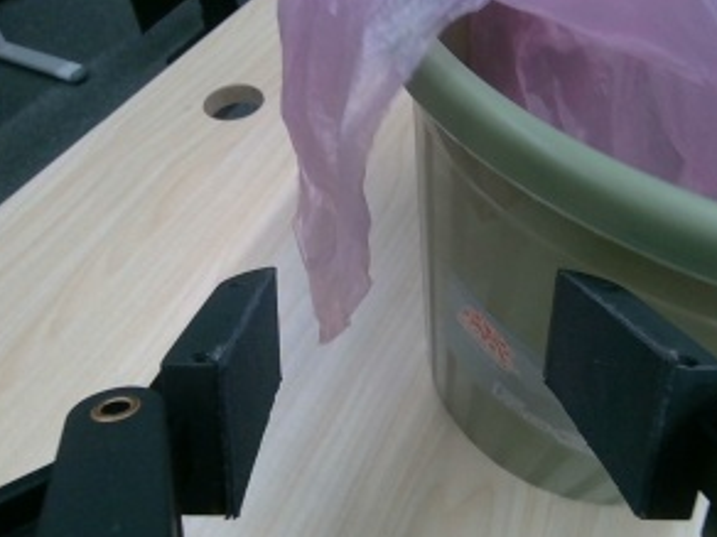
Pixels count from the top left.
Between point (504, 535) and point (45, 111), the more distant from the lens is point (45, 111).
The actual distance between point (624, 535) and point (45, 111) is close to 1822 millimetres.
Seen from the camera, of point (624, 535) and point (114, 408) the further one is point (624, 535).
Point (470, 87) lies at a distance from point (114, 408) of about 76 millimetres.
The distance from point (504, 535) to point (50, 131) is 1700 millimetres.
